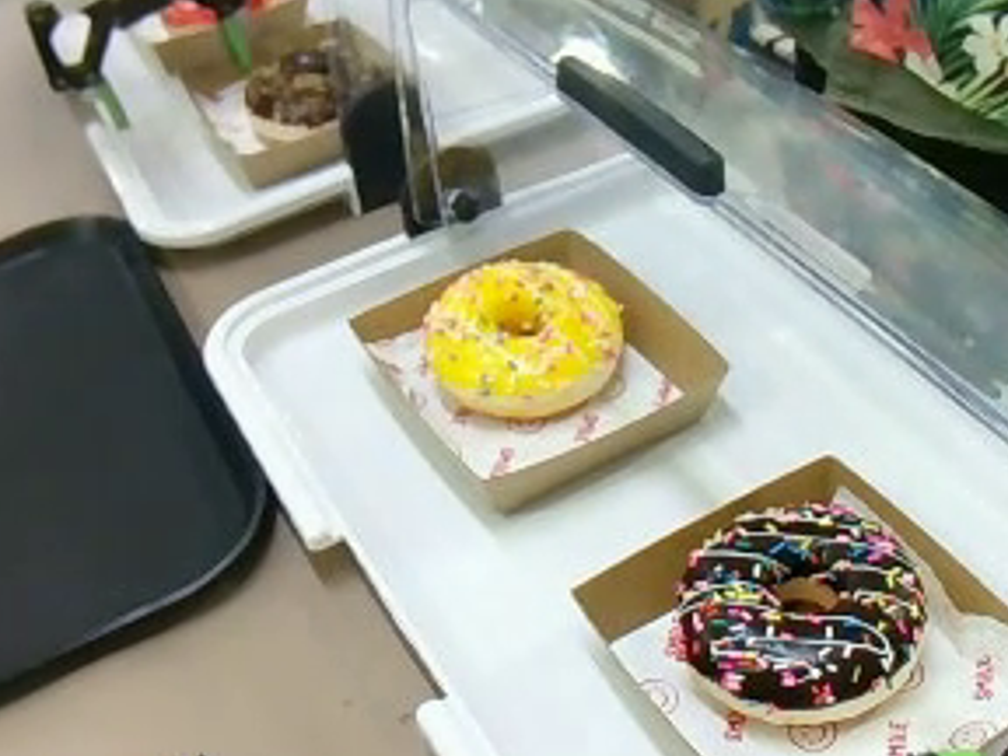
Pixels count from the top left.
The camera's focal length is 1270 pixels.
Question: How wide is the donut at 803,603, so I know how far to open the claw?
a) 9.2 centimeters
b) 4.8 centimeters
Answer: a) 9.2 centimeters

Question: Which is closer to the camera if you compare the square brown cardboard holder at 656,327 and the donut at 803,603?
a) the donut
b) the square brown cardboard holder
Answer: a) the donut

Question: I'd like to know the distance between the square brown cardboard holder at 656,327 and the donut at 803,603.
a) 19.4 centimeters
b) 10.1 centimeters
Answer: a) 19.4 centimeters

